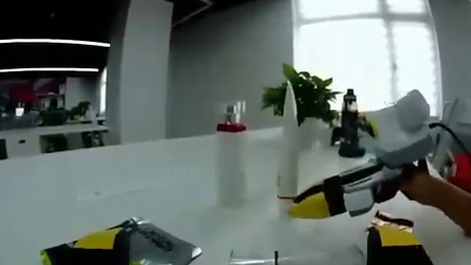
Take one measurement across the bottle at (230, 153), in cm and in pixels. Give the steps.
Real size ~ 4.4 cm
Edge pixels: (217, 153), (246, 153)
Apparent size = 246 - 217 = 29 px
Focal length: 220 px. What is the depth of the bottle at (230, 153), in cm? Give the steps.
Depth = focal length * real size / apparent size = 220 * 4.4 / 29 = 33.4 cm
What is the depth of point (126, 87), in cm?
232.4
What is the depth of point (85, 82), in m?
3.780
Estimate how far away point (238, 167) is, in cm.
33.1
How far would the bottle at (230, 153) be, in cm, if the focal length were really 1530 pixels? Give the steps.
Depth = focal length * real size / apparent size = 1530 * 4.4 / 29 = 232.1 cm
